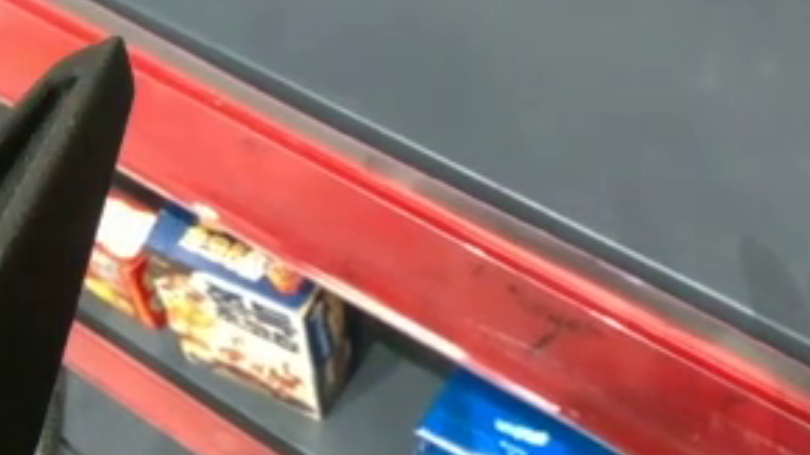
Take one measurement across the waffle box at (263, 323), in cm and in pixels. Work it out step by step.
True size ≈ 14.2 cm
Edges: (149, 267), (346, 365)
Apparent size = √((346 − 149)² + (365 − 267)²) = 220 px
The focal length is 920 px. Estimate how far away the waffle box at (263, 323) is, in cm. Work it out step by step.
Depth = focal length × true size / apparent size = 920 × 14.2 / 220 = 59.4 cm
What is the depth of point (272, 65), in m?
0.27
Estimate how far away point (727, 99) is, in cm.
27.4
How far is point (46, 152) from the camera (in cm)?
9.5
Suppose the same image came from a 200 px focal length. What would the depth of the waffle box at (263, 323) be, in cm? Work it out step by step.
Depth = focal length × true size / apparent size = 200 × 14.2 / 220 = 12.9 cm
